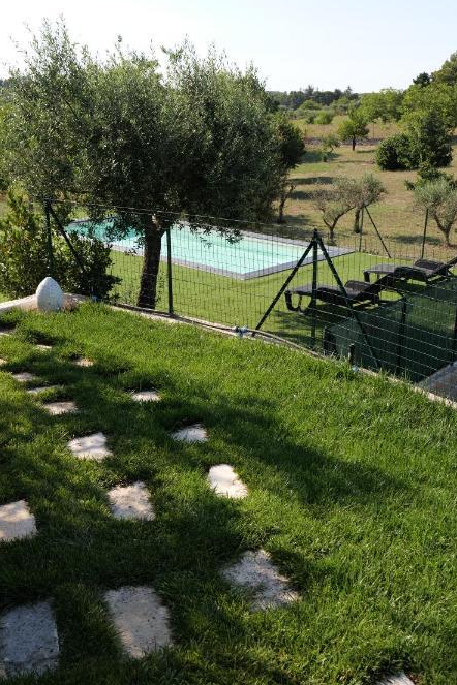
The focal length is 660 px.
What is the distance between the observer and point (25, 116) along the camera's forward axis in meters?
10.2

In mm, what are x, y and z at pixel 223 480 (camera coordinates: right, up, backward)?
(-26, -821, -3921)

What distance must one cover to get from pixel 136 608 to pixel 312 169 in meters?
36.3

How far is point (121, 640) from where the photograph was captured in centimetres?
266

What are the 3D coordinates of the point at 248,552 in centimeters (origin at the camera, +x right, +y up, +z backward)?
(10, -103, -326)

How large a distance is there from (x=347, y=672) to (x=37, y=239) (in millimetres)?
8192

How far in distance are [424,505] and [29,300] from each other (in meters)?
5.48

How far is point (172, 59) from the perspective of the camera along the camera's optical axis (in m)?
10.9

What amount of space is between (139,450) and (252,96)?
30.2 ft

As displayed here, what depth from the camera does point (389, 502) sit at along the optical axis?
3662 millimetres

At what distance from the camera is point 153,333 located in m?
6.57

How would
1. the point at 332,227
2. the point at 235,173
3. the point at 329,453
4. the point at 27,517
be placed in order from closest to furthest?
the point at 27,517 → the point at 329,453 → the point at 235,173 → the point at 332,227

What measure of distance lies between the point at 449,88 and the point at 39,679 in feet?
147

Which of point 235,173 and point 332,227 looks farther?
point 332,227

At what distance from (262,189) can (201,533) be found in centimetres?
869

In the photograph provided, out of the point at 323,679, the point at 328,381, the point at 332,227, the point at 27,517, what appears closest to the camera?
the point at 323,679

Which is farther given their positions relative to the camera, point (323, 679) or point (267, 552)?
point (267, 552)

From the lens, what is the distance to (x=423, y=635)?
8.86ft

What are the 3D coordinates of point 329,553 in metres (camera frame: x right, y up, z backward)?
(0.49, -1.03, -3.22)

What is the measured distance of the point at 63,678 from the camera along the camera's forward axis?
2.45 meters

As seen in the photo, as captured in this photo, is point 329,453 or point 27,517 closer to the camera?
point 27,517

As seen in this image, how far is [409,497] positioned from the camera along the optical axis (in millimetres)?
3727

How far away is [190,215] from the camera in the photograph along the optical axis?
975 centimetres
